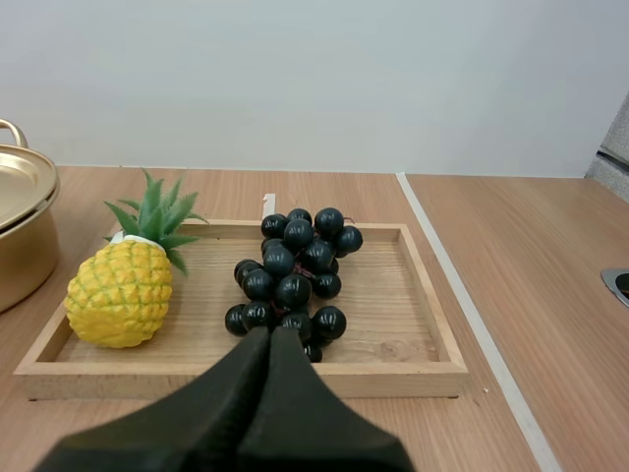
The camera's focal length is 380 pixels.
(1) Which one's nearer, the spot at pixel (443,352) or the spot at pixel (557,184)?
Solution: The spot at pixel (443,352), I think.
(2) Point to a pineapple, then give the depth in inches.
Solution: (121,291), 8.5 in
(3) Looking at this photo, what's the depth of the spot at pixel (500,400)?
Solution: That's 9.4 in.
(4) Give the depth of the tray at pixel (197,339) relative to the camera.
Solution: Approximately 10.0 in.
